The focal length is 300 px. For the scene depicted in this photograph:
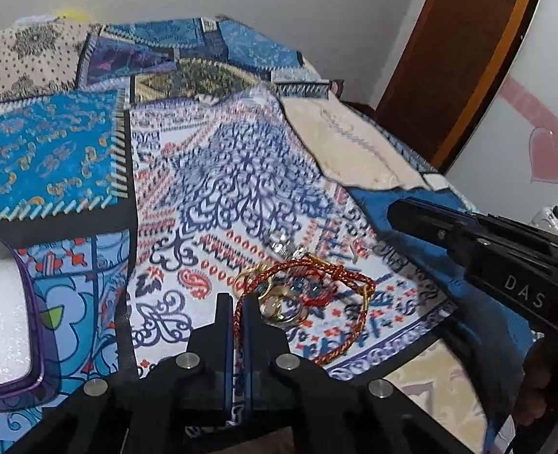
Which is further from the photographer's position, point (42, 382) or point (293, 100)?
point (293, 100)

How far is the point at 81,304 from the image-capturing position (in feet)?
0.467

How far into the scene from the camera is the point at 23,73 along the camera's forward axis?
0.323 m

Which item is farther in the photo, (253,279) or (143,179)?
(143,179)

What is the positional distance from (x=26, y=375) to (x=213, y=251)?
114 millimetres

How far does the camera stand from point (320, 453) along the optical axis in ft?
0.159

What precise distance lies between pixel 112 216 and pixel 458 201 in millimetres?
377

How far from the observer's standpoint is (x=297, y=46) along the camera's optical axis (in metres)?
1.551

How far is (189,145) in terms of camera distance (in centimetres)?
23.7

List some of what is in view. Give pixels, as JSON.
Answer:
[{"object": "wooden door", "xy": [461, 27]}]

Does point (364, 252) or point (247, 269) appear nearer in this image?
point (247, 269)

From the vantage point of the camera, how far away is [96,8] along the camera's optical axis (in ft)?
2.832

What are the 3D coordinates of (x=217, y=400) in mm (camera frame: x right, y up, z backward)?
(-14, -45, -66)

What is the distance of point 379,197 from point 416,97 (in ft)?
6.428

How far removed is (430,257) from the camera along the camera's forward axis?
18.5 cm

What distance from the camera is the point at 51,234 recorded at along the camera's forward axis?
6.50 inches

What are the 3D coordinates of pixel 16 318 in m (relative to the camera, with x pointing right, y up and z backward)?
(-0.132, -0.048, -0.103)

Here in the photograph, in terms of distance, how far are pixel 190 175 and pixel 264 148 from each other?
2.39 inches
